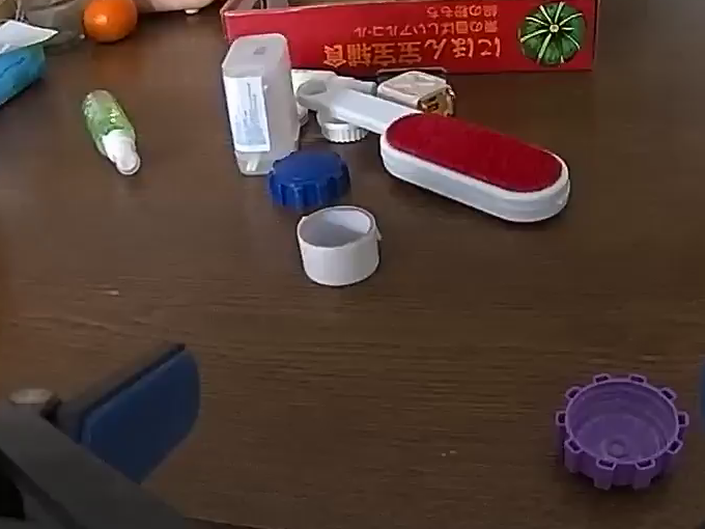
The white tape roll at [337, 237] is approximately 2 in in width.
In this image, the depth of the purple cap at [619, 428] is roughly 12 in.
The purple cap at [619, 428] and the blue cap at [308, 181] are 11 in apart.
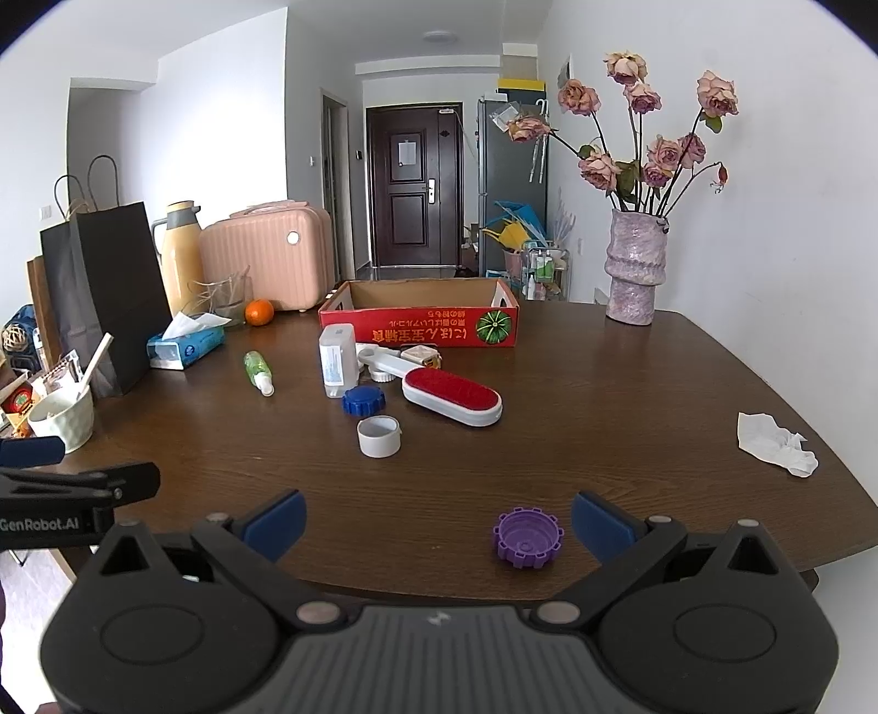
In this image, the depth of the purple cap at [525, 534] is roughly 12 in.
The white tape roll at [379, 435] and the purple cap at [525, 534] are 8 in apart.
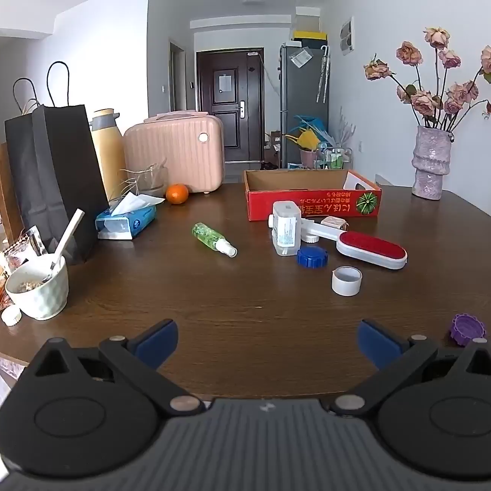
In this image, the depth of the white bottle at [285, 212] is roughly 19 in.
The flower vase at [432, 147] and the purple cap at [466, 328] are 26 in apart.
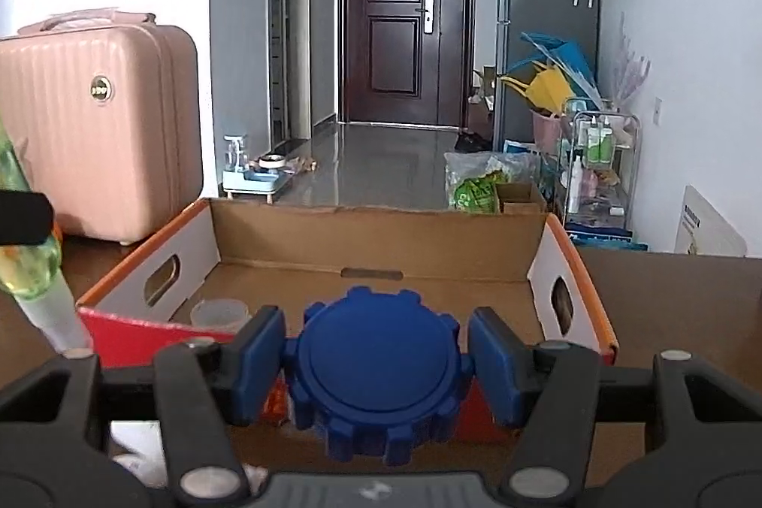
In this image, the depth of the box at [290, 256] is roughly 21 in.
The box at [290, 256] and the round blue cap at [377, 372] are 17 in apart.
